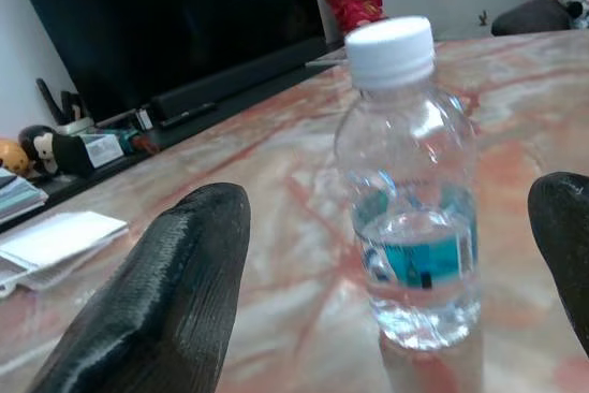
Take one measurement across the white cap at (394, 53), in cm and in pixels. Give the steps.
Physical span ≈ 2.9 cm
Edge pixels: (348, 62), (434, 46)
Apparent span = sqrt((434 - 348)^2 + (62 - 46)^2) = 87 px
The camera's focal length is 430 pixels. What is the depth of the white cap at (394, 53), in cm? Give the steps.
Distance = focal length * physical span / apparent span = 430 * 2.9 / 87 = 14.3 cm
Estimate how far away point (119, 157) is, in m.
1.157
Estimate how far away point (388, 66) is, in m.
0.139
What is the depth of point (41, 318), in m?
0.295
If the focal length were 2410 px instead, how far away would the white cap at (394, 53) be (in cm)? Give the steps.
Distance = focal length * physical span / apparent span = 2410 * 2.9 / 87 = 80.3 cm
